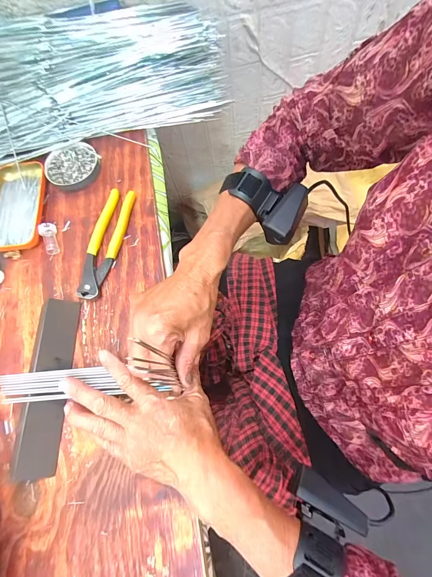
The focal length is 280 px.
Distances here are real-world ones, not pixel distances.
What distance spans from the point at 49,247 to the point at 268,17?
2.217 feet

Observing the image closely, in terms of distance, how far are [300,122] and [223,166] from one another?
0.766m

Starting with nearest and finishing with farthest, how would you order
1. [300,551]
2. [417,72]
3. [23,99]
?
[417,72] < [300,551] < [23,99]

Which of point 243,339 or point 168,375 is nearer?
point 168,375

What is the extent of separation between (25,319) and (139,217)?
0.205 meters

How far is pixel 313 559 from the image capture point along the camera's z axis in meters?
0.223

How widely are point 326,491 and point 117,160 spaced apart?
504 mm

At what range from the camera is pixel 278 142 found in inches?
11.97

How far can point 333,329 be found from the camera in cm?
29.4

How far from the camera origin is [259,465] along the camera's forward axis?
15.95 inches

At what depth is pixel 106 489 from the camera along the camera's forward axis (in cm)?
29.9

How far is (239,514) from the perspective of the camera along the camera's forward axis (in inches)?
9.43

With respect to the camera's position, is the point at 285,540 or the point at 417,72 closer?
the point at 417,72

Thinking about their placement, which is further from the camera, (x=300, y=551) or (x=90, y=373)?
(x=90, y=373)

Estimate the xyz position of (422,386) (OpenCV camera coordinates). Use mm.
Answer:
(131, 62, 179)

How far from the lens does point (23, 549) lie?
0.289 meters

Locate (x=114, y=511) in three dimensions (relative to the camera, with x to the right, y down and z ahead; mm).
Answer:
(-105, 231, 292)

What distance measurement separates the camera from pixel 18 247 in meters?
0.392

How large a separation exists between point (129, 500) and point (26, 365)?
20.3 cm

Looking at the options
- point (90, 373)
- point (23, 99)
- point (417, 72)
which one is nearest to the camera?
point (417, 72)

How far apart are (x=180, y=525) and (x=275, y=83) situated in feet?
3.042

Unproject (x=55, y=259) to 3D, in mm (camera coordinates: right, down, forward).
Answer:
(-226, -41, 397)

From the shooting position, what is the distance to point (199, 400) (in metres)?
0.310
